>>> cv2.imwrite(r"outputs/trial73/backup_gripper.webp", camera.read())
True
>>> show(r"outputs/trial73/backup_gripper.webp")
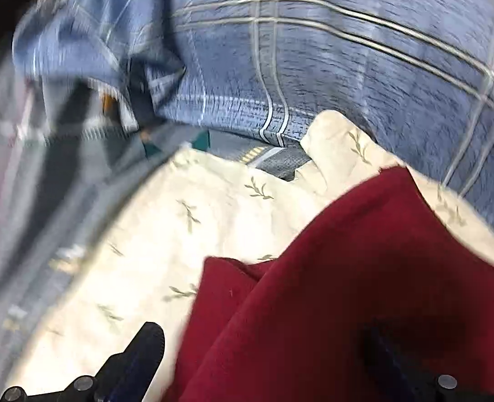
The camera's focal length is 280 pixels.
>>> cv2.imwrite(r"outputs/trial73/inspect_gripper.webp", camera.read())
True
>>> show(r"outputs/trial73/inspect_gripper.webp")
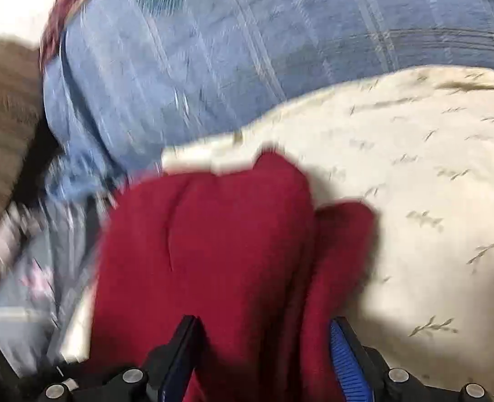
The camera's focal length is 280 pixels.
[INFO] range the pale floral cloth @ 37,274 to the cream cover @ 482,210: 66.2 cm
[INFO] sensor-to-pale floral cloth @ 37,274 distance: 43.4 cm
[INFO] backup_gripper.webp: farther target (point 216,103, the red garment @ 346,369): point 216,103
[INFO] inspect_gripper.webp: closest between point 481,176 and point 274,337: point 274,337
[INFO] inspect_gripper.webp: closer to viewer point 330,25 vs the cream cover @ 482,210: the cream cover @ 482,210
